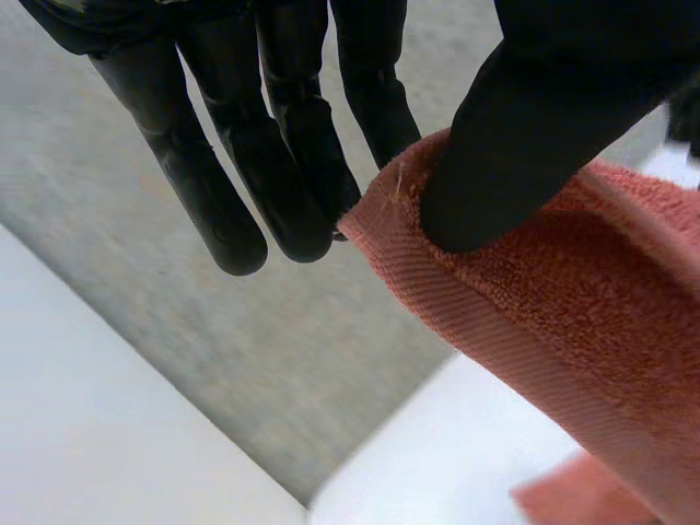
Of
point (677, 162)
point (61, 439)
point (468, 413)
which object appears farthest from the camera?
point (677, 162)

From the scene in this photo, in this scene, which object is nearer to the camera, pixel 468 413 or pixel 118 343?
pixel 468 413

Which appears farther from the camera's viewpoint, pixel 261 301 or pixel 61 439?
pixel 261 301

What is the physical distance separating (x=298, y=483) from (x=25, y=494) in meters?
0.46

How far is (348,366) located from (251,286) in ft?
0.74

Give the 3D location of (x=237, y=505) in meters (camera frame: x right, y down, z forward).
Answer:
(-0.165, 0.349, 0.619)

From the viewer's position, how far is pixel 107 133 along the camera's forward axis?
27.96 inches

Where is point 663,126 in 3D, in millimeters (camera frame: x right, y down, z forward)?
(585, -262, 797)

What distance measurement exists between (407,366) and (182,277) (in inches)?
16.79

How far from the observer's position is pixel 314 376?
0.76 metres

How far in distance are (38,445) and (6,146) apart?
512 millimetres

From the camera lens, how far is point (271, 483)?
73.6 centimetres

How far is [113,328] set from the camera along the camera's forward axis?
28.54 inches

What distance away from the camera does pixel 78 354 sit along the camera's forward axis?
24.43 inches

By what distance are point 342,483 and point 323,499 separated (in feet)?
0.17

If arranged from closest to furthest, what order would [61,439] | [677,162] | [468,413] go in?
[61,439] → [468,413] → [677,162]

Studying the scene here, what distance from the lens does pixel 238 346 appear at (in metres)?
0.75

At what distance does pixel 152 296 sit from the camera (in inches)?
28.76

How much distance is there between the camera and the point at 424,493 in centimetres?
53.1

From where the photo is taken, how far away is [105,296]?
2.373 feet

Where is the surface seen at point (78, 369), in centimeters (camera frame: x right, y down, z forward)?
(-38.3, 14.5, 59.7)

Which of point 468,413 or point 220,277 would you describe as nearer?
point 468,413

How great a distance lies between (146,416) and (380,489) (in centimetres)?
35.6
